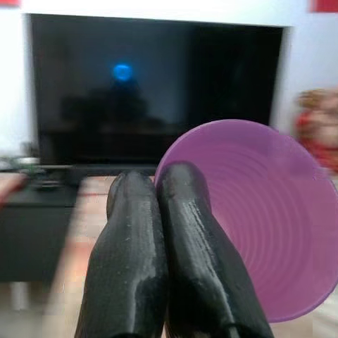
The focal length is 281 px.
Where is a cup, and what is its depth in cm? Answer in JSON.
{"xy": [265, 225], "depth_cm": 13.7}
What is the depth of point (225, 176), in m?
0.142
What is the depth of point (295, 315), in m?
0.095
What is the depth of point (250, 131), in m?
0.123
